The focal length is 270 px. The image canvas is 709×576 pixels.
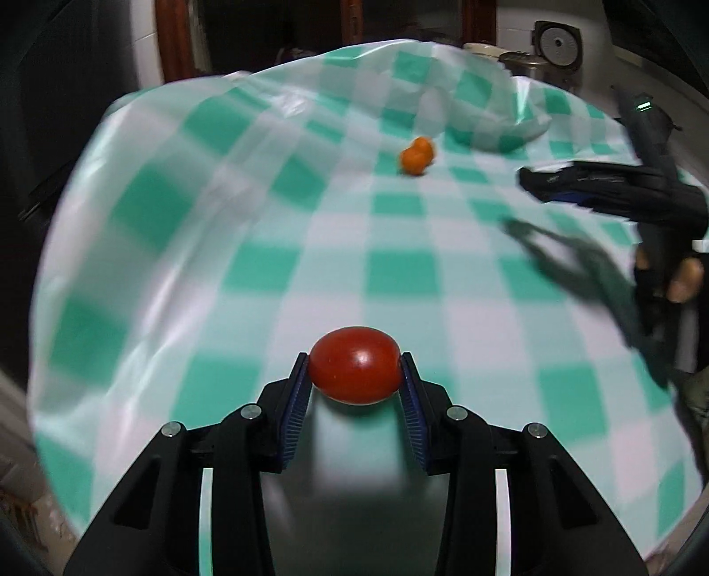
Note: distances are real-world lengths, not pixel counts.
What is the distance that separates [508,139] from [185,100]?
0.504m

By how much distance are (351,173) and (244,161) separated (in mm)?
144

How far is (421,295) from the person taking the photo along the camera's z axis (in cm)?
19.4

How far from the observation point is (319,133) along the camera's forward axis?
309 millimetres

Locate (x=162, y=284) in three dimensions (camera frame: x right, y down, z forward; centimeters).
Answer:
(-14.7, -0.7, 16.9)

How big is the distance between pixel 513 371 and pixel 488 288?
7.4cm

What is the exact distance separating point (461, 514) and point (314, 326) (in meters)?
0.149

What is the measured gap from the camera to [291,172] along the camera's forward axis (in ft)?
0.873

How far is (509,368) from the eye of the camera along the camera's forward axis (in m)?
0.148

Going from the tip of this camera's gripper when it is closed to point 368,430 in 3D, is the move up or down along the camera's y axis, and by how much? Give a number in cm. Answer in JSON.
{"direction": "down", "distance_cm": 3.6}

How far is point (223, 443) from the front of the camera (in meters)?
0.060

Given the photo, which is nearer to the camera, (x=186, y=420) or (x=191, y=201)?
(x=186, y=420)

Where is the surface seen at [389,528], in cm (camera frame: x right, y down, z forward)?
(1.5, 10.9, 9.2)

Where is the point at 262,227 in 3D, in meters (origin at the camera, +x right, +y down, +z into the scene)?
(-0.090, -0.063, 0.245)

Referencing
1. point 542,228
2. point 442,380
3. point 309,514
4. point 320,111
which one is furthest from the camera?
point 320,111

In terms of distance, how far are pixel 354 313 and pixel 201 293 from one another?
0.401ft

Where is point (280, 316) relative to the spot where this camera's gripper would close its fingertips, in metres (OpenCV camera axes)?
(-0.053, -0.019, 0.055)

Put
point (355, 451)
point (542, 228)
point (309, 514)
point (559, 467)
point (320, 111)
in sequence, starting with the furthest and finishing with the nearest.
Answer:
point (320, 111) → point (542, 228) → point (355, 451) → point (309, 514) → point (559, 467)

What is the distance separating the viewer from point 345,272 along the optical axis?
0.704 ft

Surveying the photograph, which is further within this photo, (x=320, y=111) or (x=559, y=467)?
(x=320, y=111)

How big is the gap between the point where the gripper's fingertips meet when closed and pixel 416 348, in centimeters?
5.0

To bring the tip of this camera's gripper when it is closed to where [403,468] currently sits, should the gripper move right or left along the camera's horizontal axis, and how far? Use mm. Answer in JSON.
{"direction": "right", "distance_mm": 24}

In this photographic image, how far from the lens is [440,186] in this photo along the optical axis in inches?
12.93

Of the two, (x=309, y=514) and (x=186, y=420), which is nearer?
(x=309, y=514)

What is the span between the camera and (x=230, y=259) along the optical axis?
0.216 meters

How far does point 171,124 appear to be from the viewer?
0.162 m
